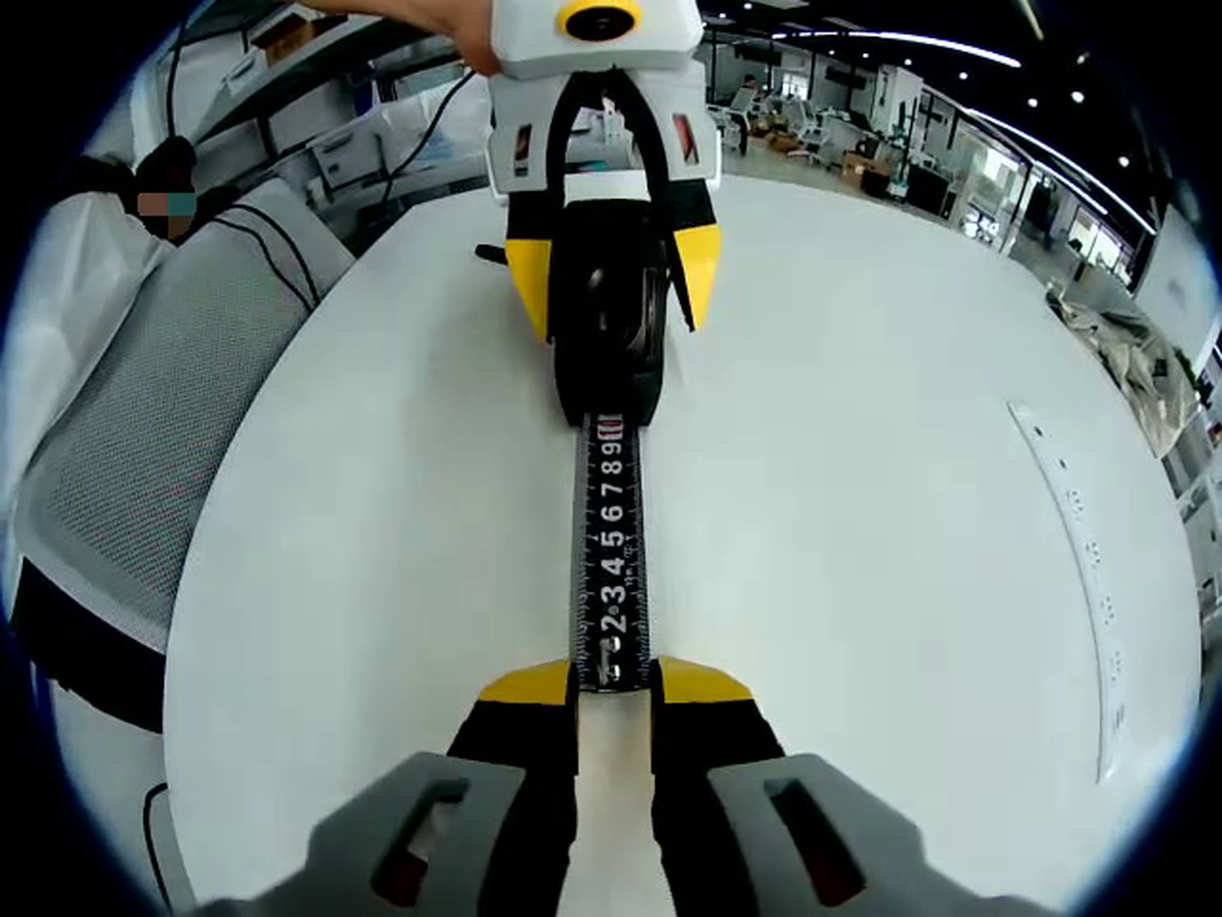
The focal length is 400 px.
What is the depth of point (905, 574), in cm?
13.5
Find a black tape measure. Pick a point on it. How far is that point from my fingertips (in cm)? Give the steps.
Where the fingertips would meet: pixel (630, 656), depth ≈ 12.5 cm
Black tape measure: pixel (608, 539), depth ≈ 13.6 cm
Forward = object depth − fingertip depth = 13.6 − 12.5 = 1.1 cm
Right of the fingertips ≈ -0.8 cm
Down from the fingertips ≈ -3.9 cm
Straight-line distance = √(forward² + right² + down²) = √(1.1² + (-0.8)² + (-3.9)²) = 4.1 cm
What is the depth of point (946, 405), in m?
0.187
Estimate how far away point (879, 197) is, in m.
2.745
